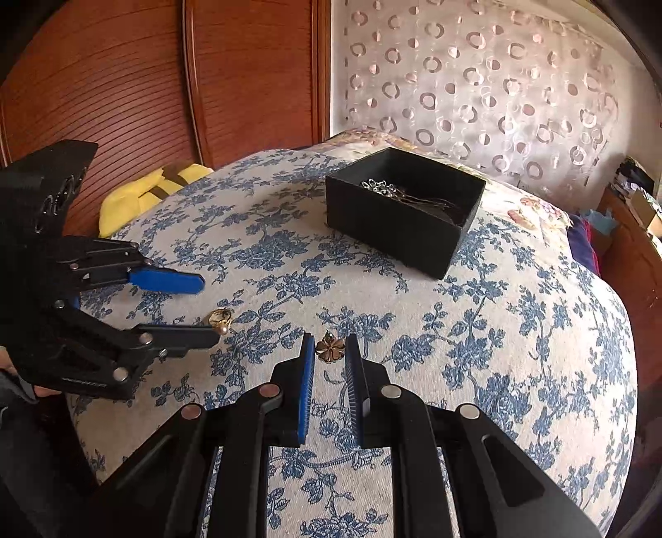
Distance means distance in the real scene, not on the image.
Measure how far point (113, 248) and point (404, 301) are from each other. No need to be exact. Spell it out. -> Twenty-three centimetres.
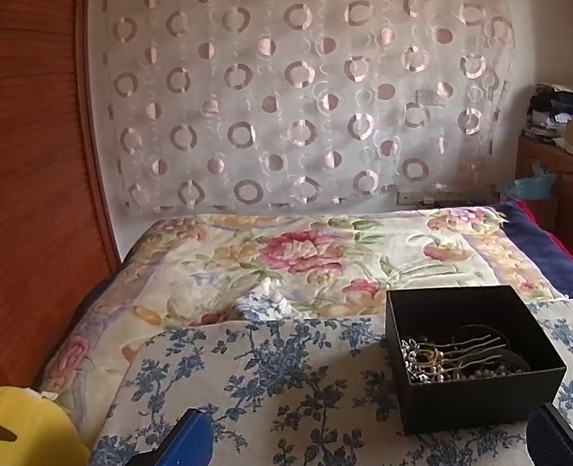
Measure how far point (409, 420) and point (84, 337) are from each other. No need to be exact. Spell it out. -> Seventy-eight centimetres.
